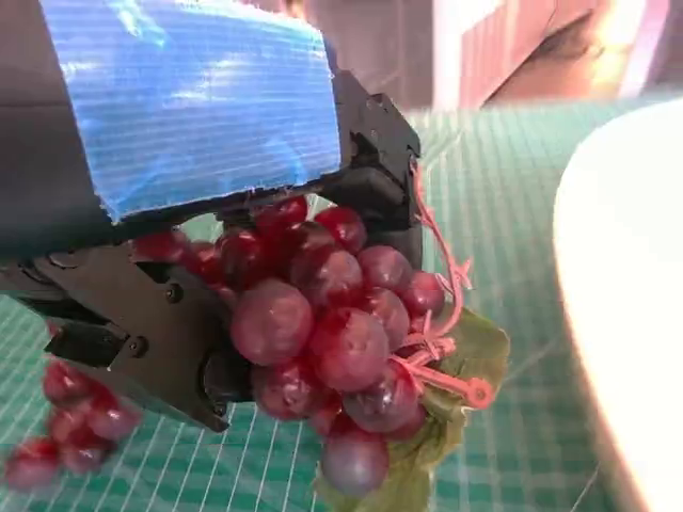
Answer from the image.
Need depth of the spot at (93, 488) from the camera. Report lengths in mm. A rough figure will do.
146
Give me the range from the camera to the spot at (620, 396). Report lengths in mm. A rough figure will do.
89
How far is the spot at (205, 460) from me, looking through this camera in mm? A rough figure will do.
147
How far is the spot at (572, 464) located from the spot at (591, 120) in mm? A rough figure will do.
247
At what distance from the camera does the spot at (591, 120) appear in mm? A rough figure will do.
287
